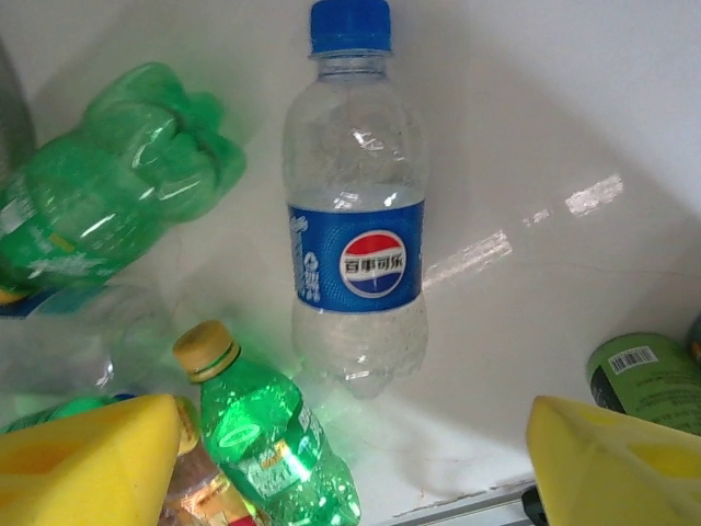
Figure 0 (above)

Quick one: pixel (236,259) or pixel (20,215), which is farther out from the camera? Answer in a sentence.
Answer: Comparing how far pixel (20,215) and pixel (236,259) are from the camera, the farther is pixel (236,259).
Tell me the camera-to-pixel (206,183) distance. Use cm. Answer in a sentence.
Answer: Pixel (206,183) appears at a camera distance of 17.7 centimeters.
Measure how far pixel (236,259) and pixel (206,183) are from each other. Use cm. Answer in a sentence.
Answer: The straight-line distance between pixel (236,259) and pixel (206,183) is 6.9 centimeters.
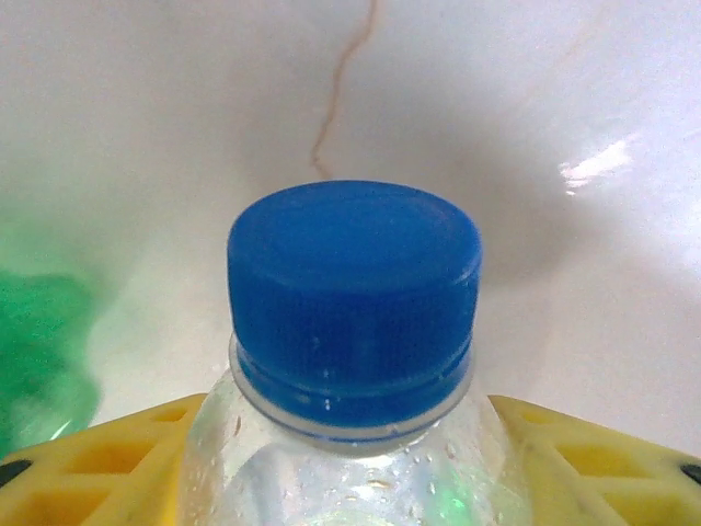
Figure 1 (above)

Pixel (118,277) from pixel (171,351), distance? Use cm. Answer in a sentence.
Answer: The Euclidean distance from pixel (118,277) to pixel (171,351) measures 2.8 centimeters.
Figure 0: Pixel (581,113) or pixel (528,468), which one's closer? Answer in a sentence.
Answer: Of pixel (528,468) and pixel (581,113), the lower depth value goes to pixel (581,113).
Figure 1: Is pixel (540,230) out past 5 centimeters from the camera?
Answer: yep
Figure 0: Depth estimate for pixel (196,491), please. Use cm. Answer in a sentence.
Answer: Pixel (196,491) has a depth from the camera of 26.0 centimeters.
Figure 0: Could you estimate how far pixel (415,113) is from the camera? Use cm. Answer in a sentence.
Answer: Pixel (415,113) has a depth from the camera of 18.9 centimeters.
